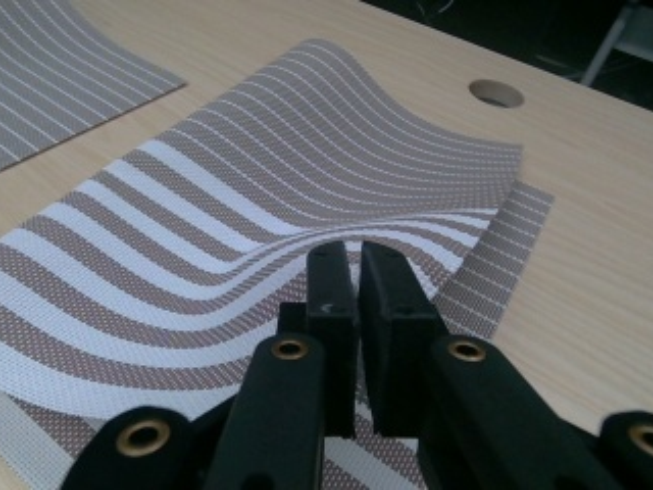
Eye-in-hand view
> How far does the point at (529, 39) lie from the point of view of this shot?
A: 259.6 cm B: 162.1 cm C: 101.3 cm D: 415.8 cm
B
> How far does the point at (207, 286) lie from the point of view of this shot?
A: 4.8 cm B: 2.3 cm C: 10.3 cm D: 21.7 cm
D
> How far from the camera would you say the point at (215, 133) is?
A: 27.0 cm B: 4.0 cm C: 14.2 cm D: 7.5 cm
A
> I'm trying to figure out how much farther back the point at (613, 60) is than the point at (409, 321). Any idea?
A: 169.2 cm B: 246.2 cm
A
> closer to camera: the point at (254, 68) or the point at (503, 382)?
A: the point at (503, 382) B: the point at (254, 68)
A
> Tell me the distance between the point at (503, 382) and the point at (529, 39).
A: 87.2 cm B: 187.2 cm C: 402.0 cm D: 863.2 cm
B
